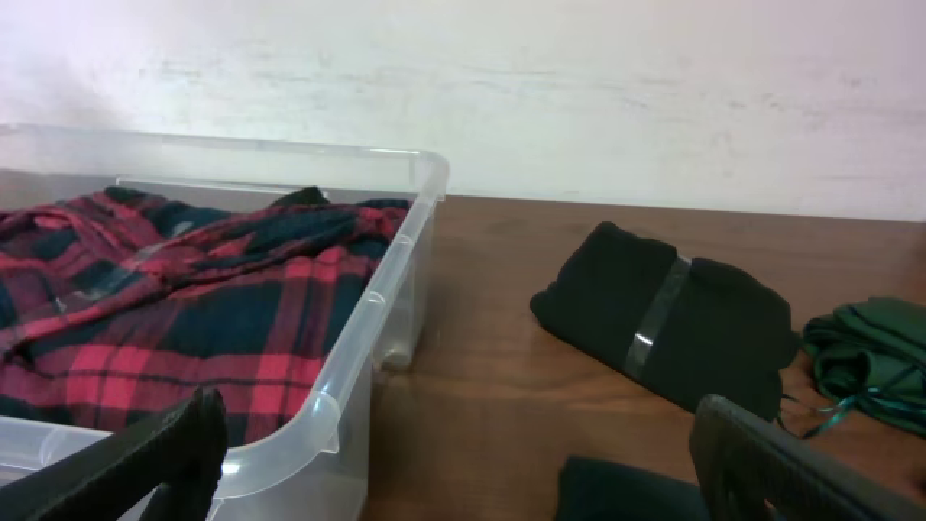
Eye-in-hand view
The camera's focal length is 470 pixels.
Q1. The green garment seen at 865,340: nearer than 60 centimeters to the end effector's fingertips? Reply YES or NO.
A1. YES

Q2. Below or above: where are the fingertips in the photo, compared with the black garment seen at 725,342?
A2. below

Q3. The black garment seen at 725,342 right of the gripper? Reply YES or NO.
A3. YES

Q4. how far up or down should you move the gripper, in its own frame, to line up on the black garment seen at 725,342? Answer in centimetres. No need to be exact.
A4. down: 12 centimeters

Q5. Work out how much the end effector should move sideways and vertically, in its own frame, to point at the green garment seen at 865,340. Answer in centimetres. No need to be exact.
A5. right: 28 centimeters; down: 11 centimeters

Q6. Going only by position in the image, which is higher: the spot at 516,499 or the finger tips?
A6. the finger tips

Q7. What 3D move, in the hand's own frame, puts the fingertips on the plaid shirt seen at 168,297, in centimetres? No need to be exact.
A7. left: 16 centimeters; down: 5 centimeters; forward: 15 centimeters

